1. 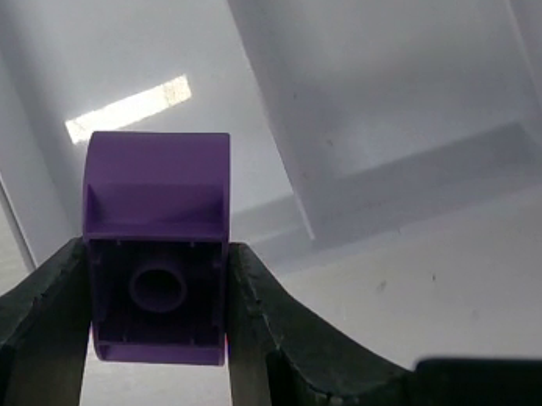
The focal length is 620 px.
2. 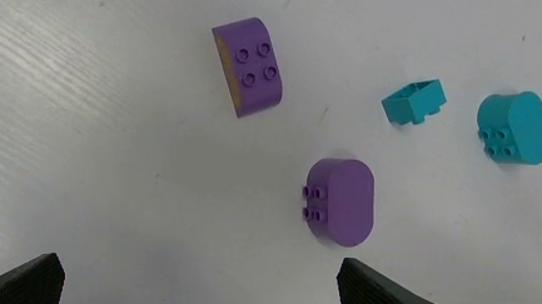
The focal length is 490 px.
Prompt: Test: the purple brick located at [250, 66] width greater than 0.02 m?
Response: Yes

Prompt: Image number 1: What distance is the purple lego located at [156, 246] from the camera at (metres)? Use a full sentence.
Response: The purple lego located at [156, 246] appears at a camera distance of 0.135 m.

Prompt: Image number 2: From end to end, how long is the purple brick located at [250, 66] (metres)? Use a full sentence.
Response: The actual length of the purple brick located at [250, 66] is close to 0.060 m.

